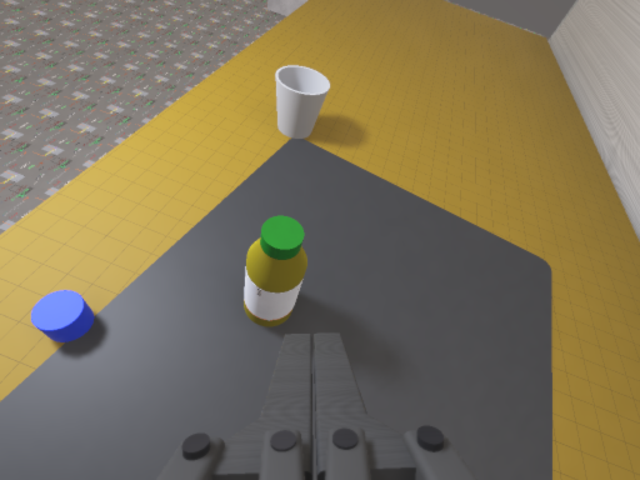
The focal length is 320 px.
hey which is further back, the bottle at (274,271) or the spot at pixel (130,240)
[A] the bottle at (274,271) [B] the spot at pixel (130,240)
B

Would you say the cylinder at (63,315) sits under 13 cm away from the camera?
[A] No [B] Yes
A

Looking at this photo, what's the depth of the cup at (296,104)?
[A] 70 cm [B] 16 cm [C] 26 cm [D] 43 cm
D

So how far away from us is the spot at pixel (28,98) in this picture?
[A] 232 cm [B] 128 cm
B

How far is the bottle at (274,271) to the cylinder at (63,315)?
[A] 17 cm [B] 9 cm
A

